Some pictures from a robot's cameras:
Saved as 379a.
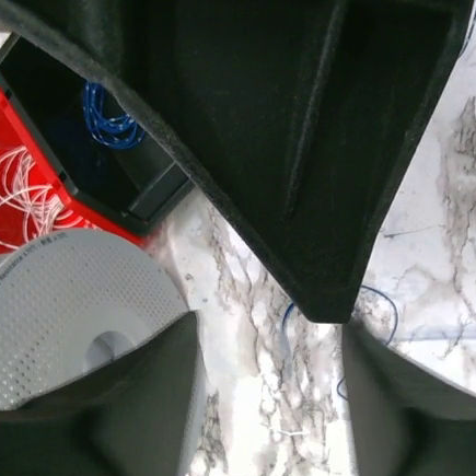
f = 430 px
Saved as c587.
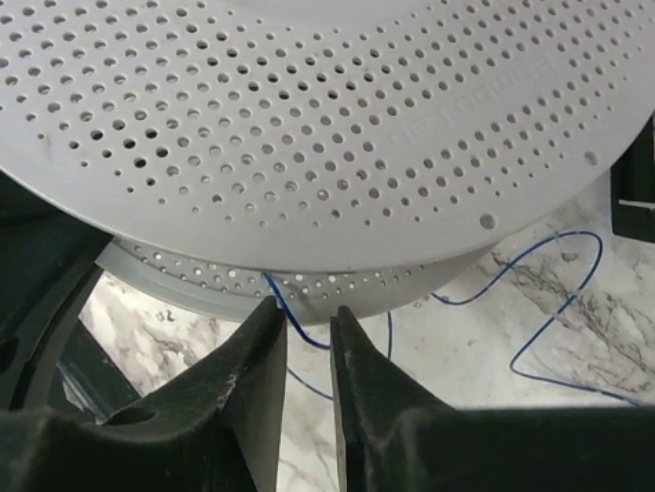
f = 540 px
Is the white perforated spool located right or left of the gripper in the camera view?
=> left
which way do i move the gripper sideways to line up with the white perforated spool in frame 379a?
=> left
